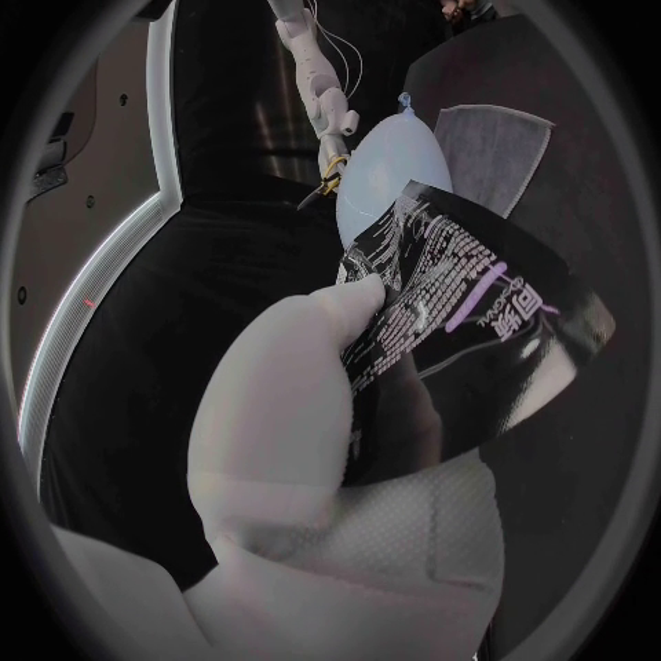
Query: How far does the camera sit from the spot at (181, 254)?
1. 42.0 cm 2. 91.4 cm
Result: 2
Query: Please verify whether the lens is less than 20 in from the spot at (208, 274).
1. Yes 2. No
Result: 2
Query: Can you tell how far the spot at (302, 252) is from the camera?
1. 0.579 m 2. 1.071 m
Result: 2
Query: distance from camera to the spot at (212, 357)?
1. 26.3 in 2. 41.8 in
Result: 1
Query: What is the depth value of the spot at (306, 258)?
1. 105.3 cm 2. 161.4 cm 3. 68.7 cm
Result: 1
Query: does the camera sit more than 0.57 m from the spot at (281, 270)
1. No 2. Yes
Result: 2
